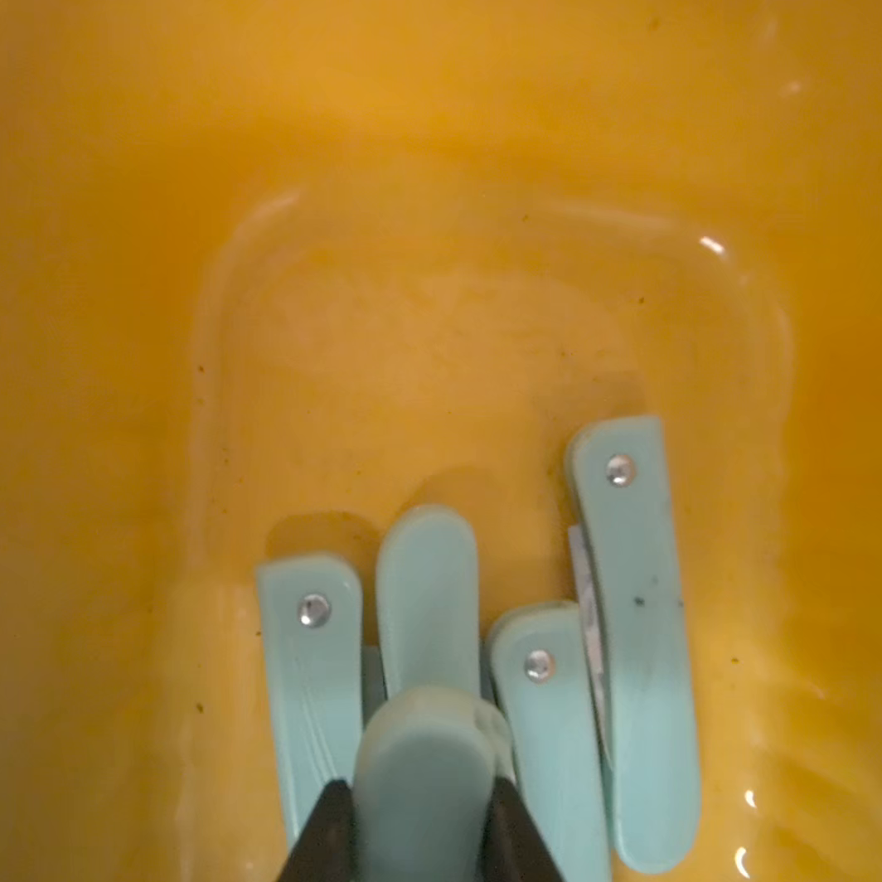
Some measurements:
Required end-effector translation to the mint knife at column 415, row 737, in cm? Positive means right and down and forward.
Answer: 0, -2, 0
